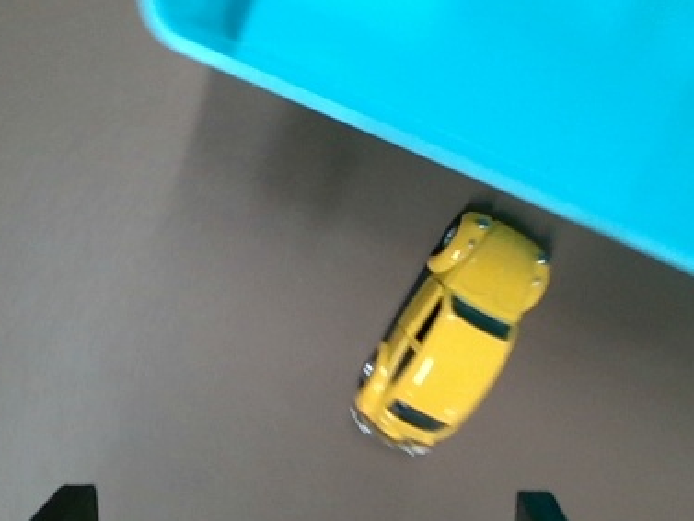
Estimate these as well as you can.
Am I right that the car located at (x=453, y=337) is wider than 0.1 m? True or false?
false
Actual length of the car located at (x=453, y=337), please. [m]
around 0.112 m
